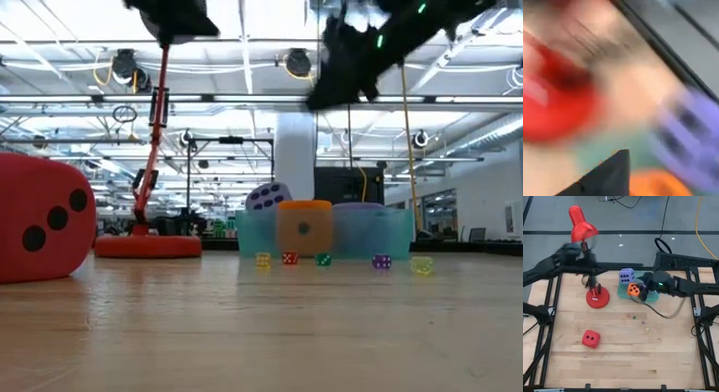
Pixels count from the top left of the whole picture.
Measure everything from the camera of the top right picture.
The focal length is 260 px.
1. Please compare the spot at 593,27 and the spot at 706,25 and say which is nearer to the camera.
spot at 593,27
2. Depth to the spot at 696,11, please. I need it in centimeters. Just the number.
217.8
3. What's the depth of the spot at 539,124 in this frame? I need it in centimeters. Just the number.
33.7
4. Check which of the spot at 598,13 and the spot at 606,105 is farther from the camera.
spot at 598,13
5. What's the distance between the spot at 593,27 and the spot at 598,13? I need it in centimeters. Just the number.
4.9
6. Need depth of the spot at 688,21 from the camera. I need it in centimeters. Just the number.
207.4
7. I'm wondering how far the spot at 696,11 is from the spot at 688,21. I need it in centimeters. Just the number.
18.5
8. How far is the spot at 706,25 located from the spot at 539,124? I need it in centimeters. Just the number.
199.1
